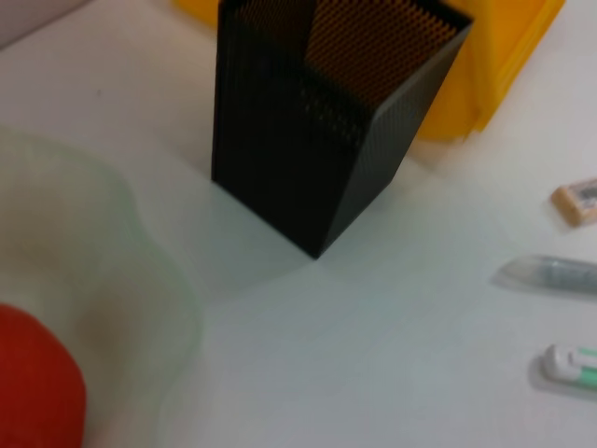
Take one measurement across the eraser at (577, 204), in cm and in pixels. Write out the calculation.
Actual span ≈ 2.5 cm
Edges: (572, 184), (582, 225)
Span in the image = sqrt((582 - 572)^2 + (225 - 184)^2) = 42 px
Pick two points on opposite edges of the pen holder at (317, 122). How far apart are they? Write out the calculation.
Actual span ≈ 10.1 cm
Edges: (214, 121), (417, 131)
Span in the image = sqrt((417 - 214)^2 + (131 - 121)^2) = 203 px
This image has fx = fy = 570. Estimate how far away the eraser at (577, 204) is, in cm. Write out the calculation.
Distance from the camera = focal length * actual span / span in the image = 570 * 2.5 / 42 = 33.9 cm
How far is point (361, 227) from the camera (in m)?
0.312
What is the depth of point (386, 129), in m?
0.235
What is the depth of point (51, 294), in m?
0.262
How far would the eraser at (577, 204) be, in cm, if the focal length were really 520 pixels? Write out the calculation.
Distance from the camera = focal length * actual span / span in the image = 520 * 2.5 / 42 = 31.0 cm
